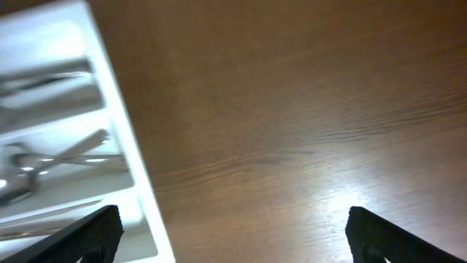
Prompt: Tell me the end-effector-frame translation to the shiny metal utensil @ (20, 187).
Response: Left by 30.2 centimeters, down by 14.0 centimeters, forward by 19.6 centimeters.

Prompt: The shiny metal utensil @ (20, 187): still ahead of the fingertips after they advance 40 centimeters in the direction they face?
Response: No.

